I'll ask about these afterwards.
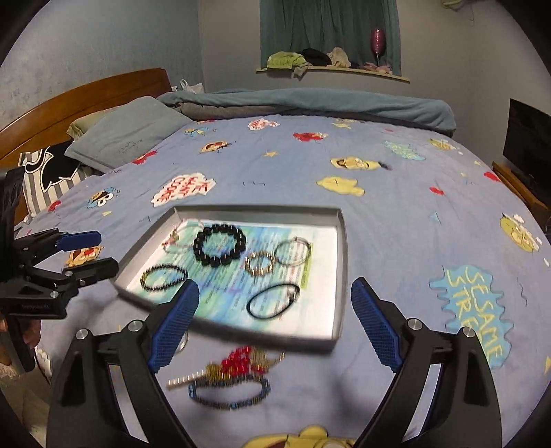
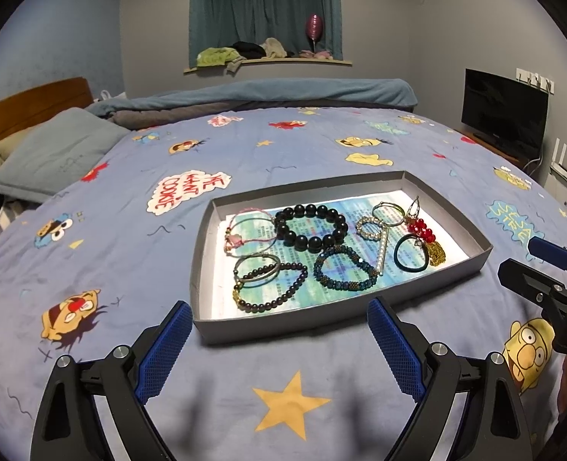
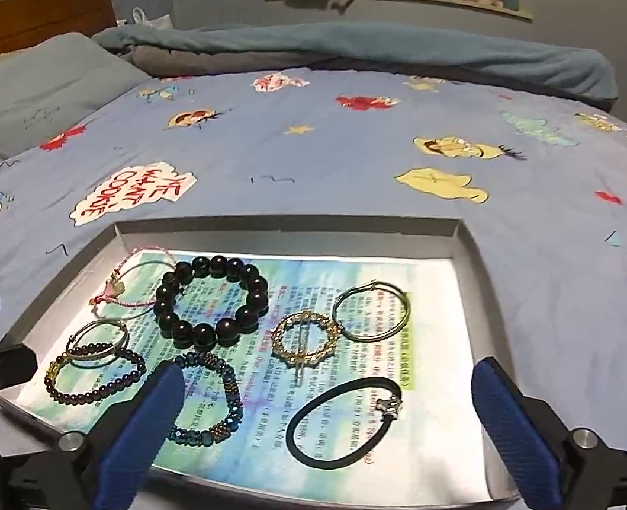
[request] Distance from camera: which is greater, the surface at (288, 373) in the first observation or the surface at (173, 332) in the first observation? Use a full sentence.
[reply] Comparing the surface at (288, 373) in the first observation with the surface at (173, 332) in the first observation, the object at greater depth is the surface at (288, 373) in the first observation.
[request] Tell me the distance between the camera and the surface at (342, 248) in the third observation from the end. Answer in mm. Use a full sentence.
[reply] The distance between the lens and the surface at (342, 248) in the third observation from the end is 239 millimetres.
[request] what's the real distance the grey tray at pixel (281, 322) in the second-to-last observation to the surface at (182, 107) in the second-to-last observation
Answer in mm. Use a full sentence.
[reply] The straight-line distance between the grey tray at pixel (281, 322) in the second-to-last observation and the surface at (182, 107) in the second-to-last observation is 1157 millimetres.
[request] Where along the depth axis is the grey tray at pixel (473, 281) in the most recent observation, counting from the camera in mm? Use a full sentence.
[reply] The z-distance from the camera to the grey tray at pixel (473, 281) in the most recent observation is 209 millimetres.
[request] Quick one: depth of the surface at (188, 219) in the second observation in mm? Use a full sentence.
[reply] The surface at (188, 219) in the second observation sits 314 millimetres from the camera.
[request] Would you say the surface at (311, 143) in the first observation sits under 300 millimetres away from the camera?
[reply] No
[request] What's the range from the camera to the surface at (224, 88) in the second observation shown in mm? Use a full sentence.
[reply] In camera coordinates, the surface at (224, 88) in the second observation shown has a depth of 988 millimetres.
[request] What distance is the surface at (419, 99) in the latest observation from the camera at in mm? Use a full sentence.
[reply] Looking through the camera, the surface at (419, 99) in the latest observation is about 701 millimetres away.
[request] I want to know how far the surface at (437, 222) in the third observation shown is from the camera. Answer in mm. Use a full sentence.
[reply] From the lens, the surface at (437, 222) in the third observation shown is about 245 millimetres away.
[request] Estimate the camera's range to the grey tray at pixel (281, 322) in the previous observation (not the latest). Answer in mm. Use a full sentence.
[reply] From the lens, the grey tray at pixel (281, 322) in the previous observation (not the latest) is about 158 millimetres away.
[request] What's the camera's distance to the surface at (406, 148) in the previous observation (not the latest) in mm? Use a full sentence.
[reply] The scene depth at the surface at (406, 148) in the previous observation (not the latest) is 519 millimetres.
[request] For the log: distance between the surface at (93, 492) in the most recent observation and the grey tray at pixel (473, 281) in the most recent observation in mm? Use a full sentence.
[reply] The grey tray at pixel (473, 281) in the most recent observation lies at a distance from the surface at (93, 492) in the most recent observation of about 215 millimetres.
